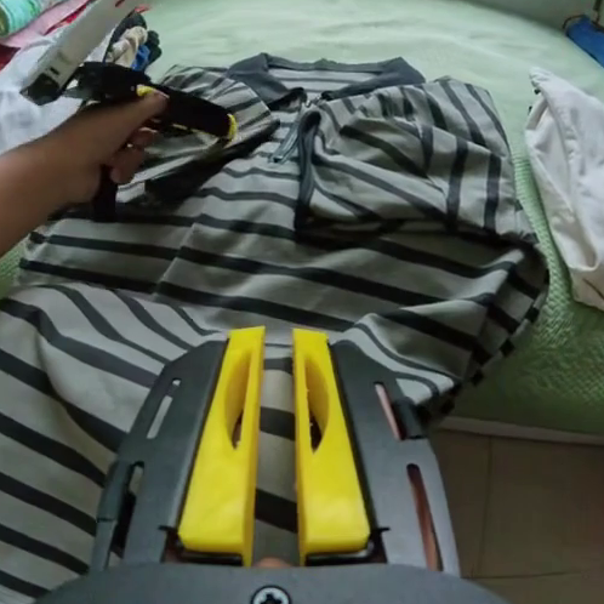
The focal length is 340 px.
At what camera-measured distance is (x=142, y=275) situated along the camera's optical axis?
291mm

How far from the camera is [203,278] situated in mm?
282

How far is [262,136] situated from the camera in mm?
358

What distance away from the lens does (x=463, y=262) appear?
261 millimetres

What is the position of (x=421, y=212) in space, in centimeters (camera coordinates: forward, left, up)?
(26.3, -9.6, 7.3)

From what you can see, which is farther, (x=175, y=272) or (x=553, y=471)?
(x=553, y=471)

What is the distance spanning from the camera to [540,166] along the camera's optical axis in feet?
0.954

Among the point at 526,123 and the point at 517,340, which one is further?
the point at 526,123

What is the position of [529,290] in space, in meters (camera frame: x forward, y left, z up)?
(0.243, -0.185, 0.014)

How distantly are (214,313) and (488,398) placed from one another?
24.8 cm

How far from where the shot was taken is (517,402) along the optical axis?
0.262m

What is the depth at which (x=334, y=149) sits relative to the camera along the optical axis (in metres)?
0.336

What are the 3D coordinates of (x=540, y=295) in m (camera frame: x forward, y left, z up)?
(0.243, -0.197, 0.011)

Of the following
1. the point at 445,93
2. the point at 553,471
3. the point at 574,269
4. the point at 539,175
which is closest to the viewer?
the point at 574,269

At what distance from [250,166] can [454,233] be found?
20.3 cm

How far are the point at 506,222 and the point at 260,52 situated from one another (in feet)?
1.609

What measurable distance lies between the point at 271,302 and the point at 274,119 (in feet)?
0.774

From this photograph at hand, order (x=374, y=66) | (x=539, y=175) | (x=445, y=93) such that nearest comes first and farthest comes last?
(x=539, y=175) < (x=445, y=93) < (x=374, y=66)

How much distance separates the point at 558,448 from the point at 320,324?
74.1 centimetres

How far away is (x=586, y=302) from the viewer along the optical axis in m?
0.239

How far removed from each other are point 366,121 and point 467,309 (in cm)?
21.7

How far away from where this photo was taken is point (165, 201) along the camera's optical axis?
1.039 ft

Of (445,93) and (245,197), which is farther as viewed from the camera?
(445,93)
